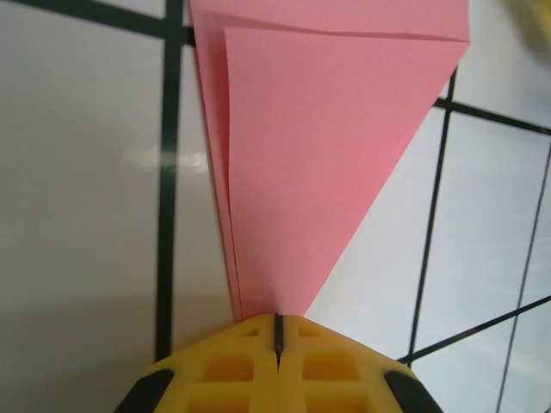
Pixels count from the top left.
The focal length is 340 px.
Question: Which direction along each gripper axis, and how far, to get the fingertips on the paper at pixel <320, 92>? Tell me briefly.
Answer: Move 11 millimeters right, 60 millimeters up and 24 millimeters forward.

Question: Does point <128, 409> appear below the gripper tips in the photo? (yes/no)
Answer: Yes.

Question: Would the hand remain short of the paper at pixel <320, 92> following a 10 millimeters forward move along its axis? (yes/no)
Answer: Yes.

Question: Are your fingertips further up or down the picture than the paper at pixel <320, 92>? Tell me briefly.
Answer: In the picture, the fingertips appear further down.

